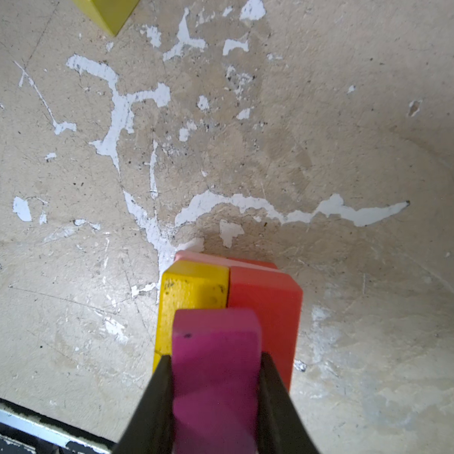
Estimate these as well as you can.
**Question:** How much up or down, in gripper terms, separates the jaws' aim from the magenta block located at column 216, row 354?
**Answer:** 1.9 cm up

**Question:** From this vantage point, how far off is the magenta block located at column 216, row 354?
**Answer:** About 7.9 cm

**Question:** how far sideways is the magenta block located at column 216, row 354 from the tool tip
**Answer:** 0.3 cm right

